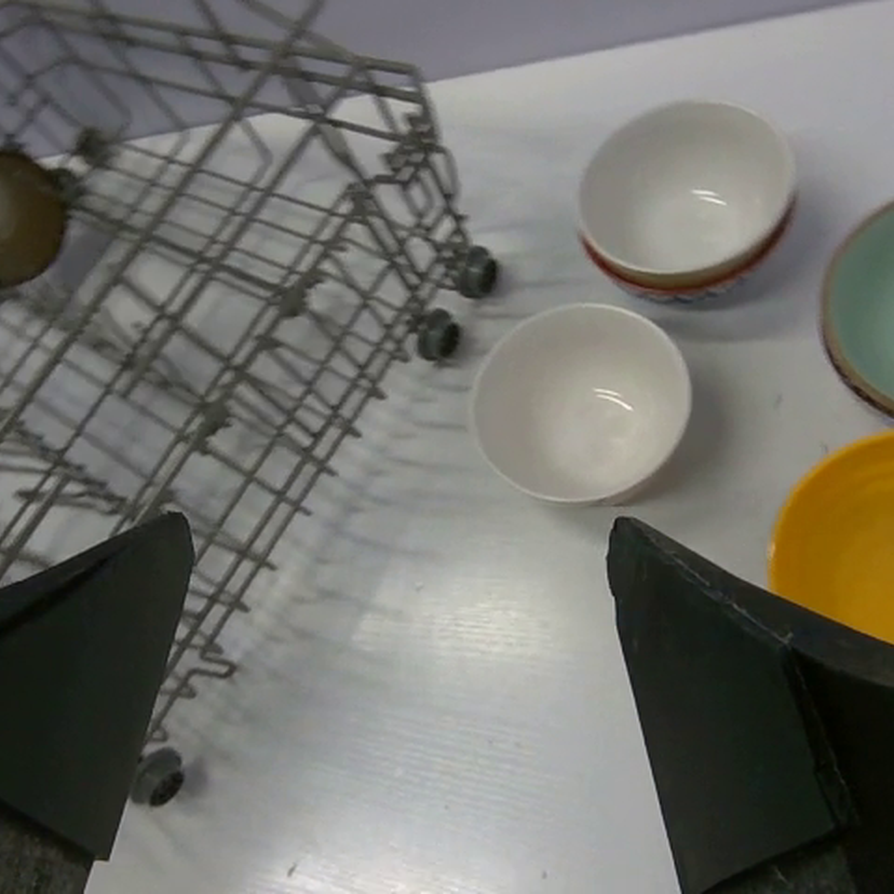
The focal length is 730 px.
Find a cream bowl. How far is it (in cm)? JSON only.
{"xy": [690, 190], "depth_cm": 44.1}
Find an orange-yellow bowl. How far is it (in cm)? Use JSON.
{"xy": [887, 531], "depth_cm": 32.3}
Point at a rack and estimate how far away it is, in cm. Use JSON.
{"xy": [259, 256], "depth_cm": 57.8}
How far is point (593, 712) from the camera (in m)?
0.386
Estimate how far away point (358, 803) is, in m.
0.412
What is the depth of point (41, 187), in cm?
61.8
